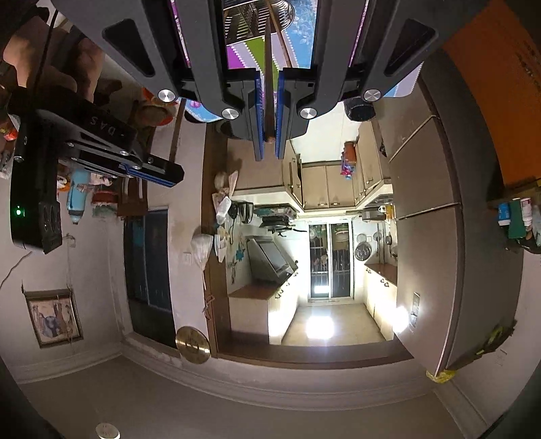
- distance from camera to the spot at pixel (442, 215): 23.3 in.
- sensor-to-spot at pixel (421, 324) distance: 25.6 in.
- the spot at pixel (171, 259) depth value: 60.2 in.
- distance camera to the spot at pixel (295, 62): 17.7 in.
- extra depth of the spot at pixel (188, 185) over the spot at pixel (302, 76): 58.9 in.
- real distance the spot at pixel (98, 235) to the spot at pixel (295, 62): 95.0 in.
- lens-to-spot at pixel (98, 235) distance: 66.5 in.
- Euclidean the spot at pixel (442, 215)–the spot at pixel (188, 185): 64.5 in.
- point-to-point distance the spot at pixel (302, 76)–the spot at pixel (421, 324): 41.5 in.
